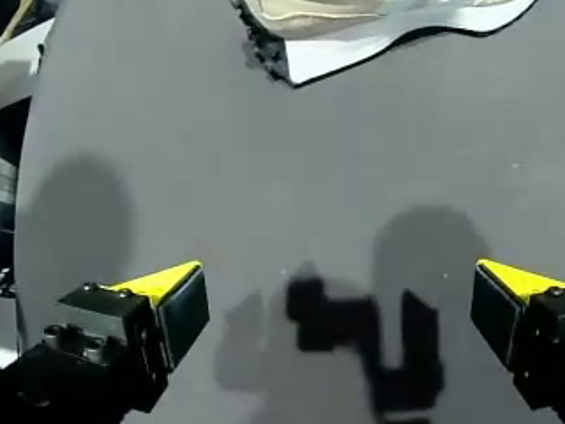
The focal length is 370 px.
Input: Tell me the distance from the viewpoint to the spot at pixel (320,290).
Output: It's 22.6 cm away.
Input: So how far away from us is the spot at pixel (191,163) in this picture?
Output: Looks like 26.2 cm.
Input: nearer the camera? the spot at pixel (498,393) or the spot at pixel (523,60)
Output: The spot at pixel (498,393) is closer to the camera.
